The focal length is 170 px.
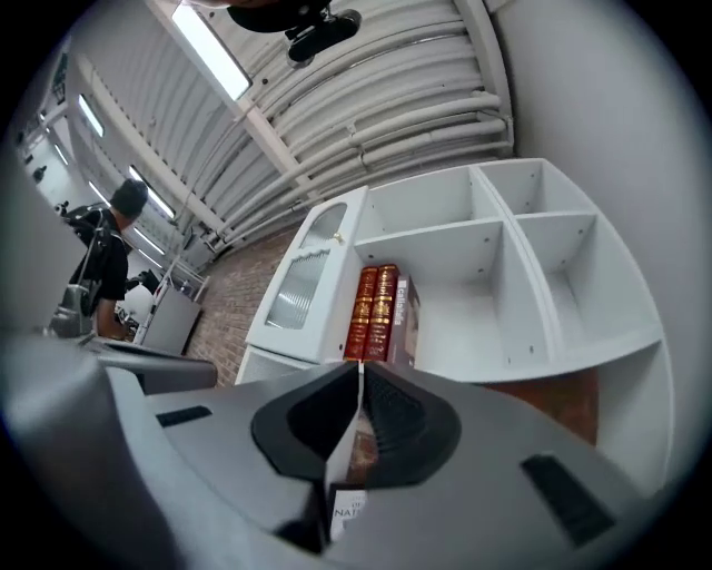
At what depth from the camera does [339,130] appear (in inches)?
46.15

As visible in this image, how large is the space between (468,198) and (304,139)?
1561 millimetres

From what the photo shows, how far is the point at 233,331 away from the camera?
1.106 meters

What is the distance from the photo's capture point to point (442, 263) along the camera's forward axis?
17.73 inches

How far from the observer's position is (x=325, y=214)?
2.219ft

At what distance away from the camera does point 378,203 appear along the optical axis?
0.660 metres

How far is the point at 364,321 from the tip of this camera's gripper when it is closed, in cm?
29.5

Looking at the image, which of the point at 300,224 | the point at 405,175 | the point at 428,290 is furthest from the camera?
the point at 300,224

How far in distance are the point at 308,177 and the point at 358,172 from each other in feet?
2.292

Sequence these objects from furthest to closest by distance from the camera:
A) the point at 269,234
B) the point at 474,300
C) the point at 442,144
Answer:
the point at 269,234 > the point at 442,144 > the point at 474,300

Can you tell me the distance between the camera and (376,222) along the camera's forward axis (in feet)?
2.171

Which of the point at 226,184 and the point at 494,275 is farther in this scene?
the point at 226,184

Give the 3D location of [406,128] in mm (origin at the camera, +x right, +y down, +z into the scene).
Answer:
(303, -1002, 856)

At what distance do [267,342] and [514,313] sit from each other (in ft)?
1.911

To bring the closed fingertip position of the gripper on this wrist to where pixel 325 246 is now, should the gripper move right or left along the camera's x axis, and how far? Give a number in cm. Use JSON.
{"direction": "left", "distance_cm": 9.9}

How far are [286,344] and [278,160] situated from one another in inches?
65.45

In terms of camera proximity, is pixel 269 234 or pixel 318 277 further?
pixel 269 234

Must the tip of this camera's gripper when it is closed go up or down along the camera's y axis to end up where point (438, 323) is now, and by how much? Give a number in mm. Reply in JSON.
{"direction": "down", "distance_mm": 74}

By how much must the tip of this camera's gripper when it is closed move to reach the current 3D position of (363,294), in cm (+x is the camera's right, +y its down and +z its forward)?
(1.5, -1.9, 33.4)

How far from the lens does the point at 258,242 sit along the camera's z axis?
6.511 feet

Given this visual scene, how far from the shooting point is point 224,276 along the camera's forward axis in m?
1.972

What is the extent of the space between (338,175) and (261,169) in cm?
115.4

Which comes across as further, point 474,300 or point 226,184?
point 226,184

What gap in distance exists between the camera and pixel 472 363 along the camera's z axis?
372 mm

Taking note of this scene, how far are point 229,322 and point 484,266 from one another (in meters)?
1.720

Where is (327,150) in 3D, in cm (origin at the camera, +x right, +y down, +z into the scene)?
(-23.4, -93.6, 101.8)

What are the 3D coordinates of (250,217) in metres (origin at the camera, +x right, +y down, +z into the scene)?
(-1.316, -0.768, 1.747)
